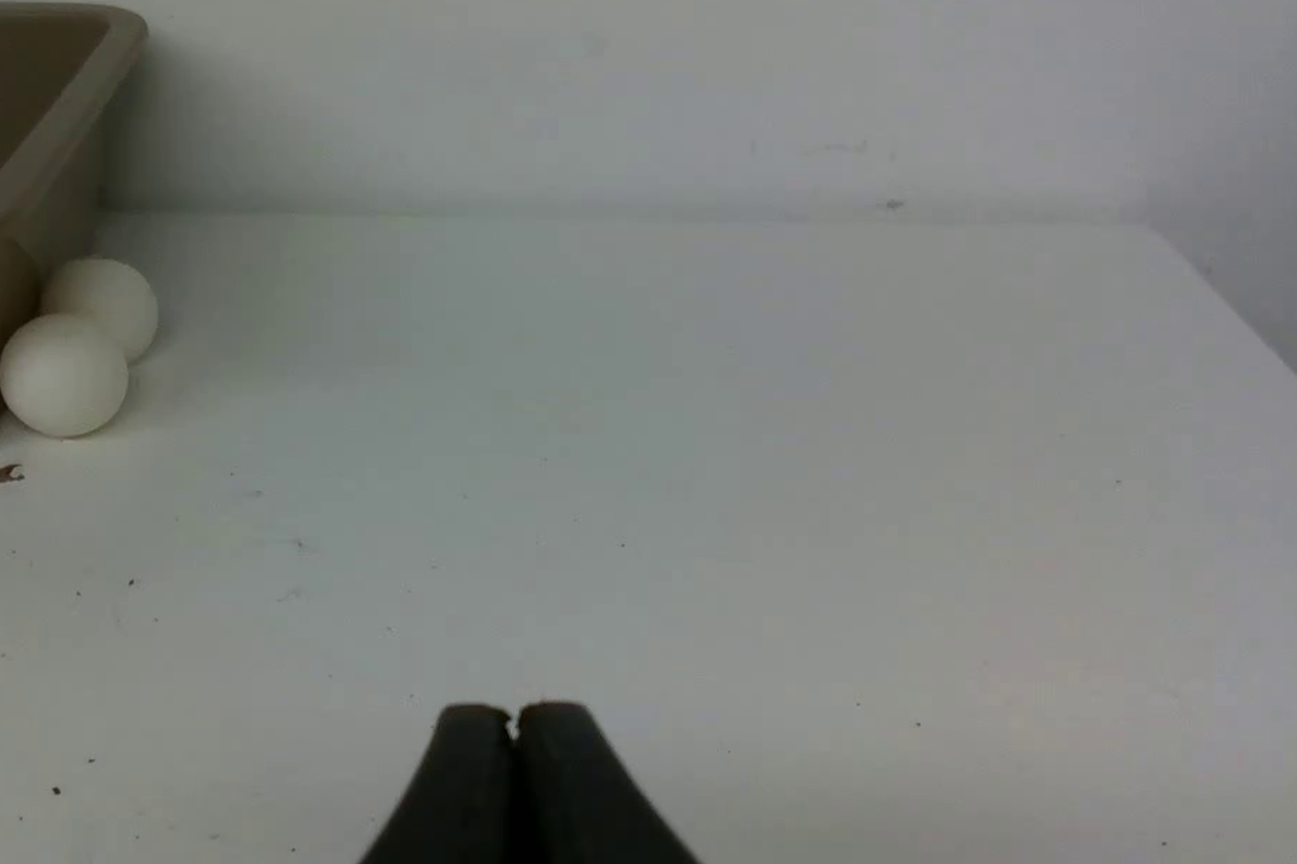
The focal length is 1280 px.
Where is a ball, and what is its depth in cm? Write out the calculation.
Location: (65, 376)
Edges: (13, 334), (110, 418)
Apparent span = sqrt((110 - 13)^2 + (418 - 334)^2) = 128 px
True span: about 4.0 cm
Distance = focal length * true span / apparent span = 1280 * 4.0 / 128 = 40.0 cm
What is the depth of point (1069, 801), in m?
0.314
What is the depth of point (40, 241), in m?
0.435
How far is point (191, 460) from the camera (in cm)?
42.3
